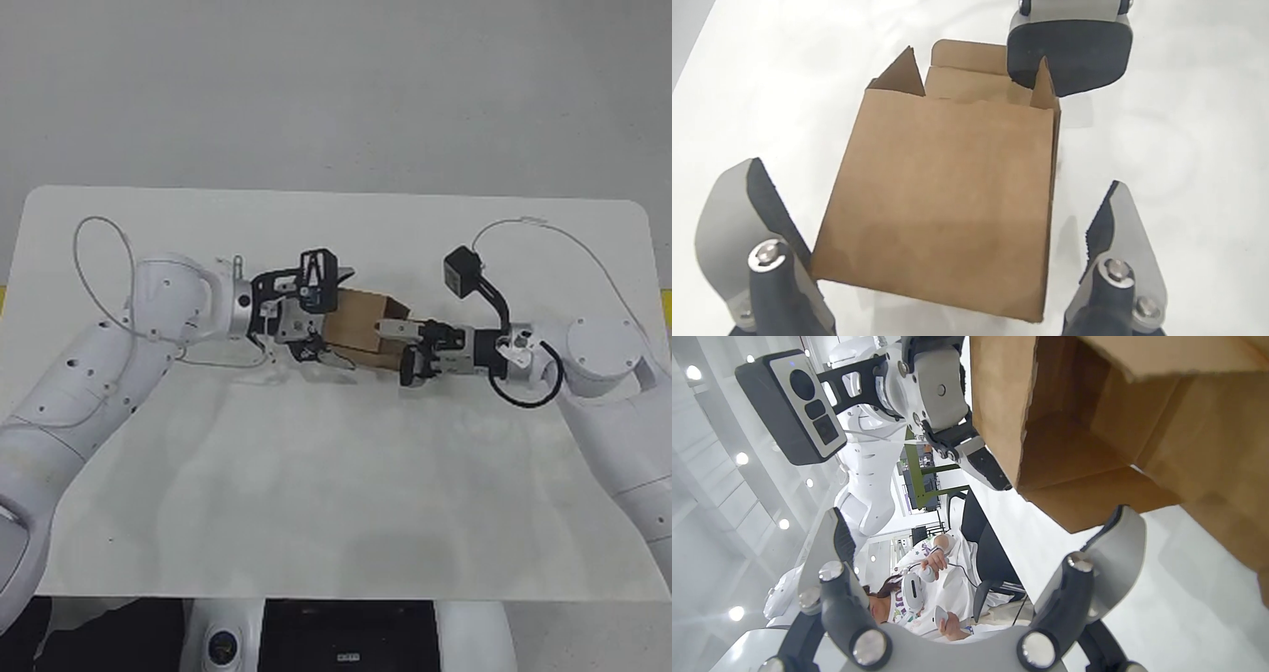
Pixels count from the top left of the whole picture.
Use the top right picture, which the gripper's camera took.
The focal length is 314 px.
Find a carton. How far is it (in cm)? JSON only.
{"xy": [946, 196], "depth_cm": 10.4}
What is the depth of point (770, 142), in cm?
22.6
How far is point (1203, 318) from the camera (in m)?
0.158
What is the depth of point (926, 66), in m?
0.240
